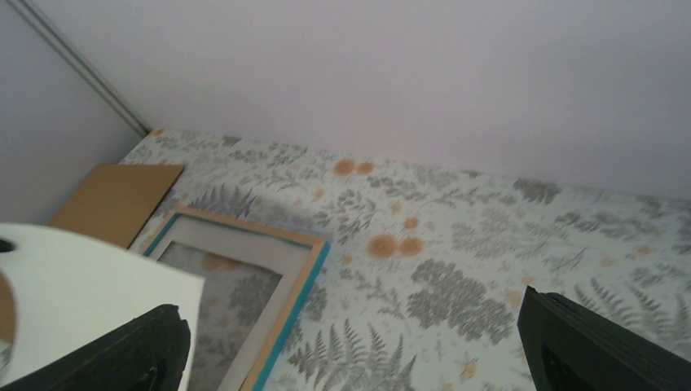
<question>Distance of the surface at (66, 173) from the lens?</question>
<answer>~81.8 cm.</answer>
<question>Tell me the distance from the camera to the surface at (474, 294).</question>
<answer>~41.5 cm.</answer>
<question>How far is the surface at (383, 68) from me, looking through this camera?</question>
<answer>~45.0 cm.</answer>
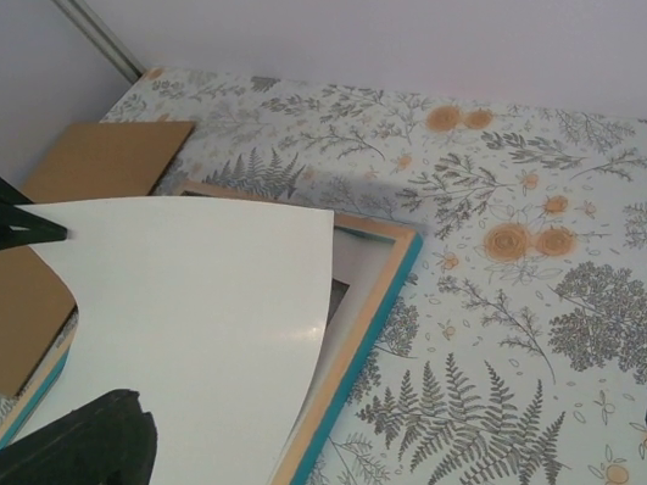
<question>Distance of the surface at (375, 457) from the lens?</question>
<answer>~39.4 cm.</answer>
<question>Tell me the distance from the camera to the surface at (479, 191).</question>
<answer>~48.4 cm.</answer>
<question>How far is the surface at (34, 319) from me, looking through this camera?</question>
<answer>~67.4 cm.</answer>
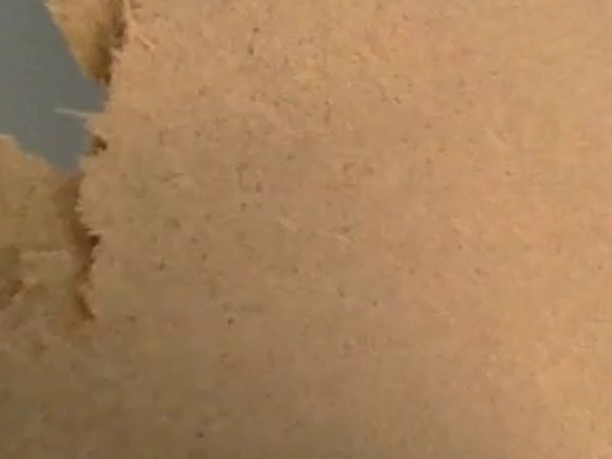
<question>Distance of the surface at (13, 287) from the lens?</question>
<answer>~7.1 cm.</answer>
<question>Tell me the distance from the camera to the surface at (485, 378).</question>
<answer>~11.2 cm.</answer>
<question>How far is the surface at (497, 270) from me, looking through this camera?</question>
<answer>~11.8 cm.</answer>
